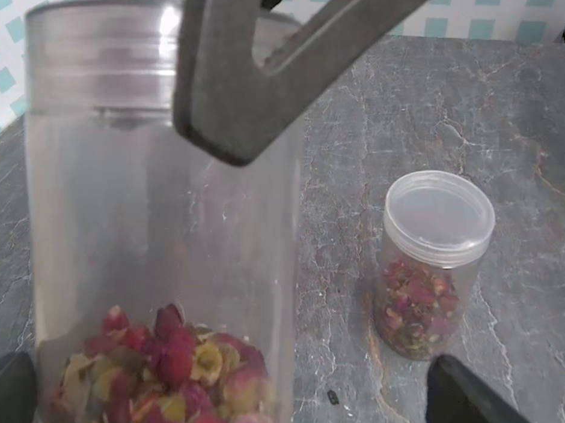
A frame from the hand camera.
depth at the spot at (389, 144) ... 44.7 cm
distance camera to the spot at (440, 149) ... 43.8 cm
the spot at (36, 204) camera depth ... 7.6 cm
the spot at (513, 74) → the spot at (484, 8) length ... 13.2 cm
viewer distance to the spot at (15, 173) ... 46.7 cm
